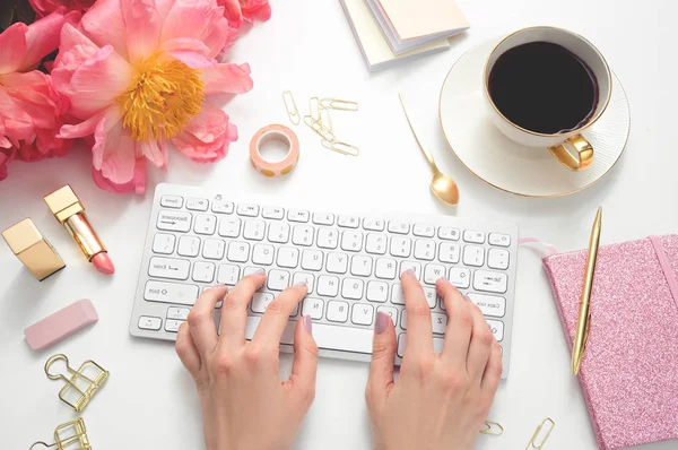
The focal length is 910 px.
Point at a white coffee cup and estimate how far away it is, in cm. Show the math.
Pixel: (567, 136)
Opposite edges: (540, 26), (570, 169)
Apparent size = √((570 − 540)² + (169 − 26)²) = 146 px
Real size ≈ 10.8 cm
Depth = focal length × real size ÷ apparent size = 910 × 10.8 ÷ 146 = 67.3 cm
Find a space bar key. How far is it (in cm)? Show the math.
Pixel: (324, 336)
Opposite edges: (246, 327), (371, 342)
Apparent size = √((371 − 246)² + (342 − 327)²) = 126 px
Real size ≈ 9.3 cm
Depth = focal length × real size ÷ apparent size = 910 × 9.3 ÷ 126 = 67.2 cm
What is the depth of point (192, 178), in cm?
71.9
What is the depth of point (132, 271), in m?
0.698
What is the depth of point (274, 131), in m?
0.714
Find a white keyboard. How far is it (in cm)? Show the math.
Pixel: (323, 262)
Opposite edges: (144, 256), (513, 279)
Apparent size = √((513 − 144)² + (279 − 256)²) = 370 px
Real size ≈ 28.1 cm
Depth = focal length × real size ÷ apparent size = 910 × 28.1 ÷ 370 = 69.1 cm
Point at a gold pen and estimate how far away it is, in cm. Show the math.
Pixel: (587, 297)
Opposite edges: (575, 374), (599, 208)
Apparent size = √((599 − 575)² + (374 − 208)²) = 168 px
Real size ≈ 12.4 cm
Depth = focal length × real size ÷ apparent size = 910 × 12.4 ÷ 168 = 67.2 cm
